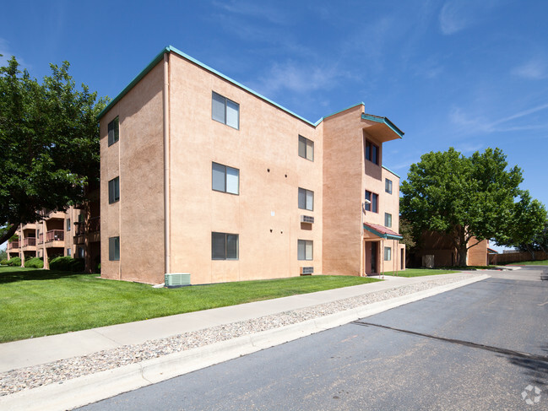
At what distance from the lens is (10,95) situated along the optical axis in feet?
55.5

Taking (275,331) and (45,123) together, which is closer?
(275,331)

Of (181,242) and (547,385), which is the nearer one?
(547,385)

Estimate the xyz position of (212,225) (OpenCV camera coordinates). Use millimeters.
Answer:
(-2839, 933, 14547)

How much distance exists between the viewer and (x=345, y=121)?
21156 millimetres

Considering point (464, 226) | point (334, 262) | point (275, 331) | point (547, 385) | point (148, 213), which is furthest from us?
point (464, 226)

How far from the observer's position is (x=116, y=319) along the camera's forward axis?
709 cm

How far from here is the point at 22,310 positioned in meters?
7.88

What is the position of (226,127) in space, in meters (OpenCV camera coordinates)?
(-2.33, -3.83, 15.59)

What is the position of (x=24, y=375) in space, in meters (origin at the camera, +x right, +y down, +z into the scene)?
(-3.23, 2.21, 4.10)

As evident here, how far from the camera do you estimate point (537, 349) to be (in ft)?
18.3

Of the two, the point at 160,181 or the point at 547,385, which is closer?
the point at 547,385

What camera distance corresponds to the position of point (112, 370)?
166 inches

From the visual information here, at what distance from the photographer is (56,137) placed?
704 inches

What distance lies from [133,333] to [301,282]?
10011mm

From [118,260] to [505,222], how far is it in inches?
1425

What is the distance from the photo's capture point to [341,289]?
12.8m

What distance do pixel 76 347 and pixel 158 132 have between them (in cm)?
1038

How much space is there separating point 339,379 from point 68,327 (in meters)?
5.45

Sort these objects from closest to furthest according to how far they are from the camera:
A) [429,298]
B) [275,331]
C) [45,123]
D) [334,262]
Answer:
1. [275,331]
2. [429,298]
3. [45,123]
4. [334,262]

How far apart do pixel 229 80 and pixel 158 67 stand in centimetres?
341

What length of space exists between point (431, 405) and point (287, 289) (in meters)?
8.81

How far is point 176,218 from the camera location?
13148 mm
